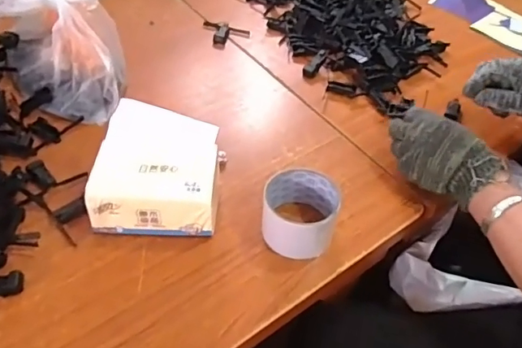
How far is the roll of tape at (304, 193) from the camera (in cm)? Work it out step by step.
Opposite edges: (300, 169), (300, 260)
Real size ≈ 10.5 cm
Apparent size = 260 − 169 = 91 px
Focal length ≈ 500 px
Depth = focal length × real size / apparent size = 500 × 10.5 / 91 = 57.7 cm
